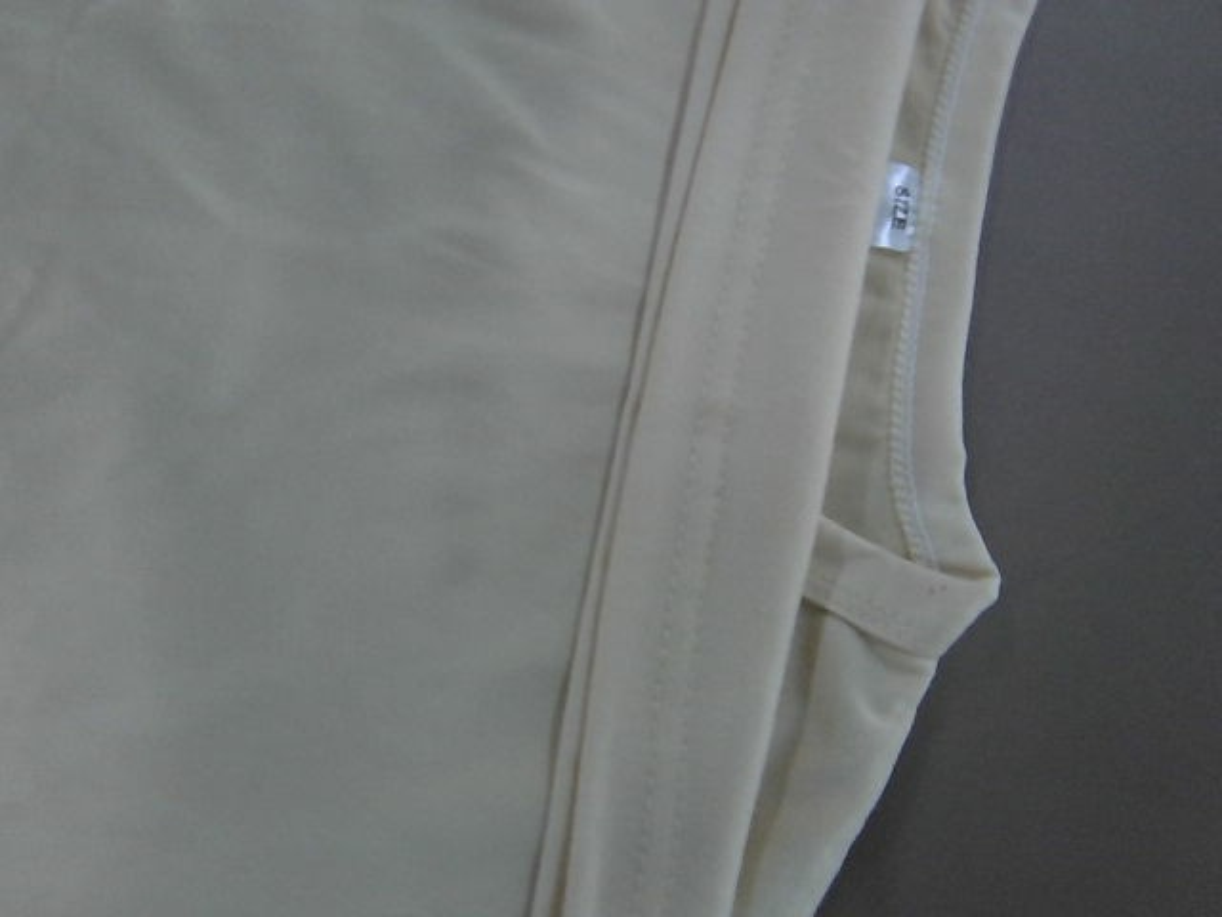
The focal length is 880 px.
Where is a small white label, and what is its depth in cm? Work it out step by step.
Position in the image: (902, 191)
Edges: (891, 248), (905, 165)
Apparent span = sqrt((905 - 891)^2 + (248 - 165)^2) = 84 px
Physical span: about 2.0 cm
Distance = focal length * physical span / apparent span = 880 * 2.0 / 84 = 21.0 cm
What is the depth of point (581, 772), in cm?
17.5
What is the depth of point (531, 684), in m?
0.177
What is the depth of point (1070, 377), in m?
0.201
